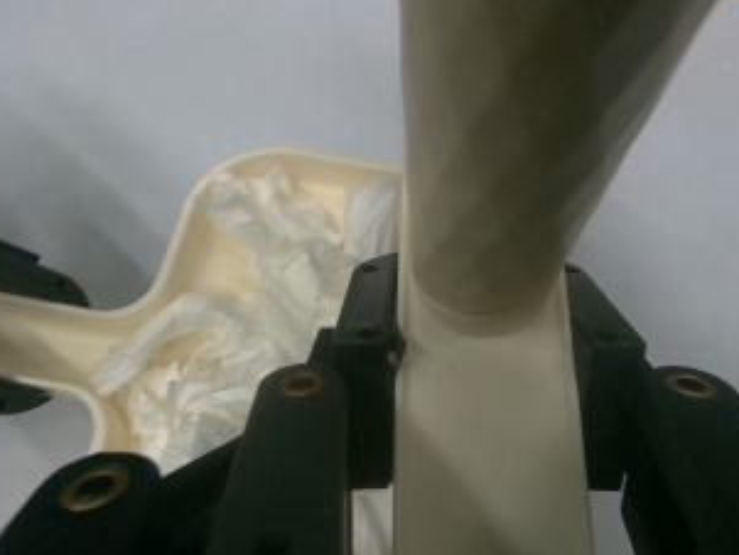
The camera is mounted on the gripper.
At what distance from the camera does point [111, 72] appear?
Looks like 10.9 inches.
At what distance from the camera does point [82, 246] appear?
Looks like 9.1 inches.
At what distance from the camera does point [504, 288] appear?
Looks like 2.8 inches.
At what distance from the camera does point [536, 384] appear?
Looks like 3.0 inches.
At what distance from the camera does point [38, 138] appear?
Looks like 10.3 inches.
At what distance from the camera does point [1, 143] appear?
Looks like 10.4 inches.
